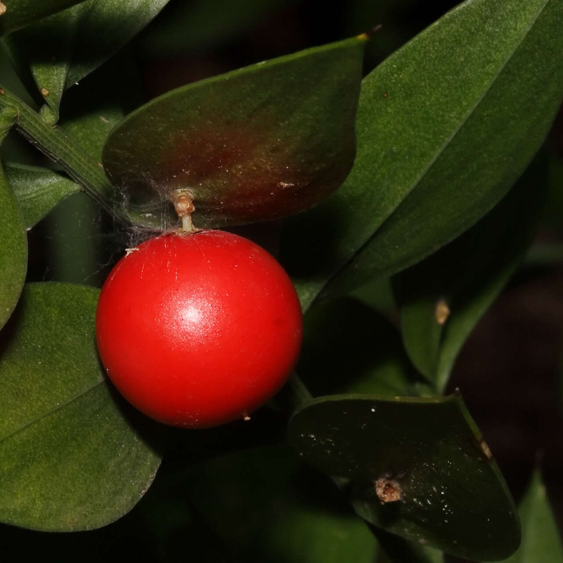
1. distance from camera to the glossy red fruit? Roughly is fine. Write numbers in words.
Eight centimetres.
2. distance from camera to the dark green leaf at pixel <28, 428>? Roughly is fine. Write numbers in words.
Eight centimetres.
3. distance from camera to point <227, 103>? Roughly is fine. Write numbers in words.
Seven centimetres.
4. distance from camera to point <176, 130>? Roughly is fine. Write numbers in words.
Seven centimetres.
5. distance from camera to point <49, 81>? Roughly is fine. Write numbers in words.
Nine centimetres.
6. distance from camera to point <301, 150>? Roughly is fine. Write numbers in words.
Seven centimetres.
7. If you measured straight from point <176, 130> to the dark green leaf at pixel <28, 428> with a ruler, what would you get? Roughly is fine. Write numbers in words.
Two centimetres.
